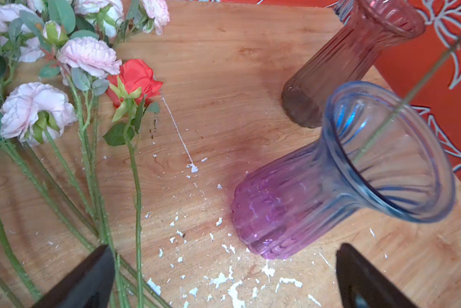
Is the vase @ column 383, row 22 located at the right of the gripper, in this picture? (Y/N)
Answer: Y
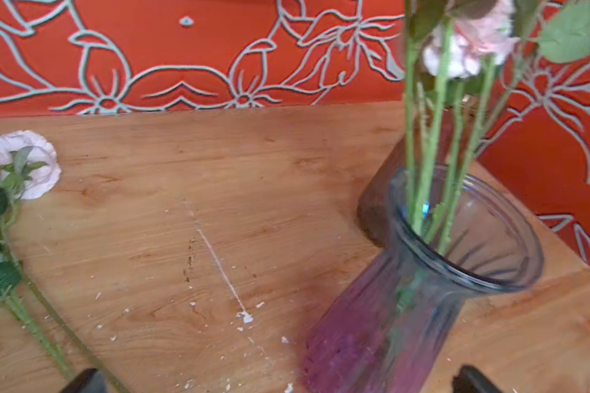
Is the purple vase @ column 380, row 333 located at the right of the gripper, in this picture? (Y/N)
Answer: Y
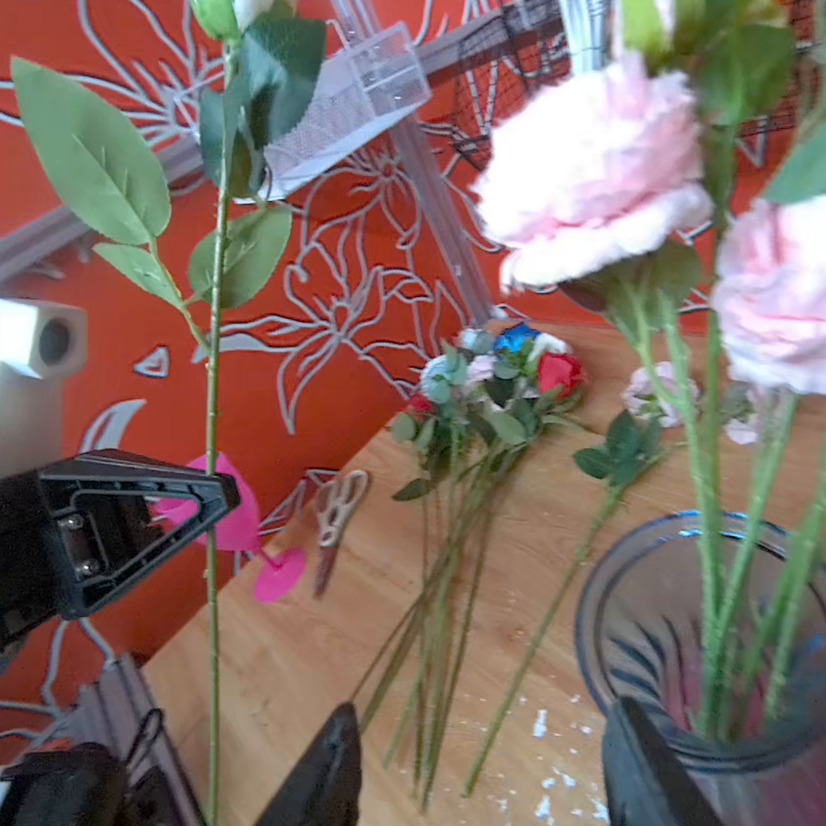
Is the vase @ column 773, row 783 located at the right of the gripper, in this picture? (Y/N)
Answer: Y
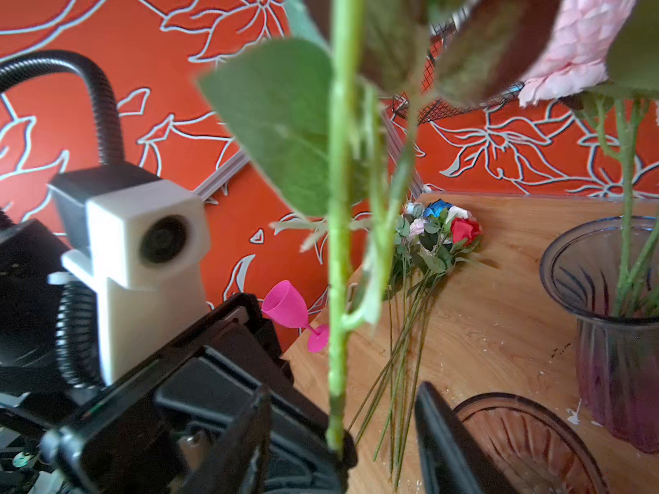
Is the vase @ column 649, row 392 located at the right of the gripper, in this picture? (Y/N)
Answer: Y
